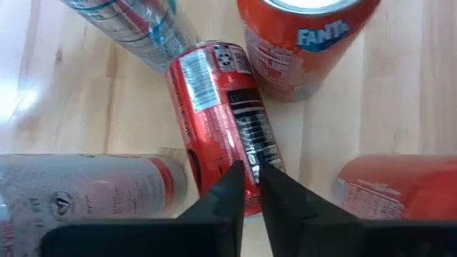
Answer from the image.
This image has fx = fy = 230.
Query: To stack the tall silver can at pixel [64, 188] on top of the red can at pixel [224, 123], which way across the picture must the tall silver can at pixel [64, 188] be moved, right or left?
Result: right
Query: When the red can at pixel [224, 123] is spotted before the tall silver can at pixel [64, 188] during a straight side-to-side glance across the photo, toward which side, left or right, is the glance moving?
Result: left
Query: If y increases upward from the bottom of the image, is the y of the red can at pixel [224, 123] minus the y of the tall silver can at pixel [64, 188] positive or negative?
Result: positive
Query: To turn away from the silver blue-tabbed drink can at pixel [145, 23], should the wrist camera pan left or right?
Result: right
Query: If the camera were rotated 180 degrees about its viewing axis, would the silver blue-tabbed drink can at pixel [145, 23] appear to the right of the gripper?
Result: yes
